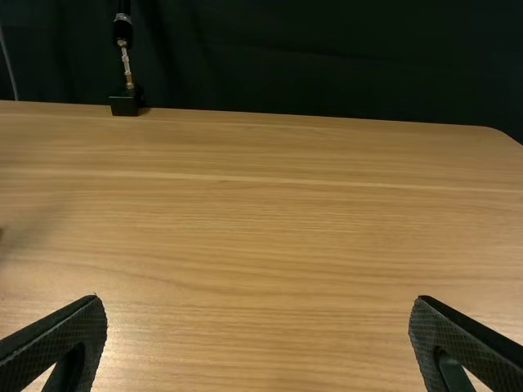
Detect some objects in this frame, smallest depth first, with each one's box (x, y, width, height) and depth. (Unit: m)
1. black antenna stand: [110, 0, 33, 116]; 0.551 m
2. black curtain: [0, 0, 523, 140]; 0.621 m

